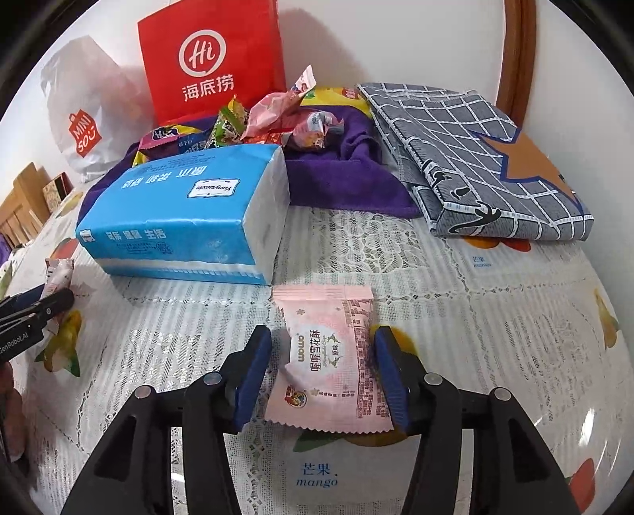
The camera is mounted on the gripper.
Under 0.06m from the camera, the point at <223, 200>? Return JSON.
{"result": false}
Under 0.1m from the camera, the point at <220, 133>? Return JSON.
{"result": false}
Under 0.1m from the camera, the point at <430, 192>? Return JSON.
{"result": false}
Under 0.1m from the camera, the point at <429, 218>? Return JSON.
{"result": false}
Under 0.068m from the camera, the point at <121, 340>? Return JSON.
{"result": false}
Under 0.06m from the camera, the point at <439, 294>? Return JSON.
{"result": false}
